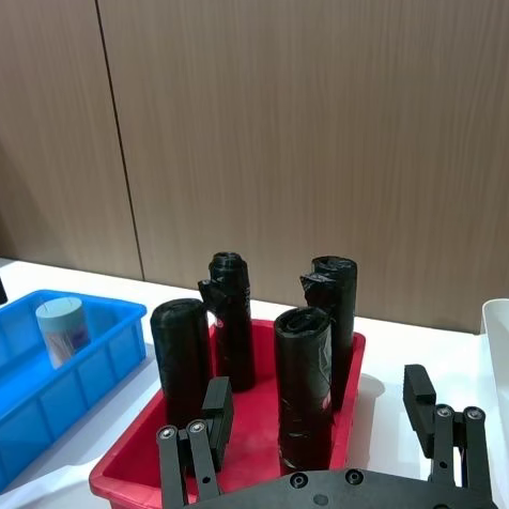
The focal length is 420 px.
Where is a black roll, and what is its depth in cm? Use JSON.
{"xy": [302, 329], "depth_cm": 31.3}
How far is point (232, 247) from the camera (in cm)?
67.8
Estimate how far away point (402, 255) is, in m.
0.59
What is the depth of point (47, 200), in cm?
76.5
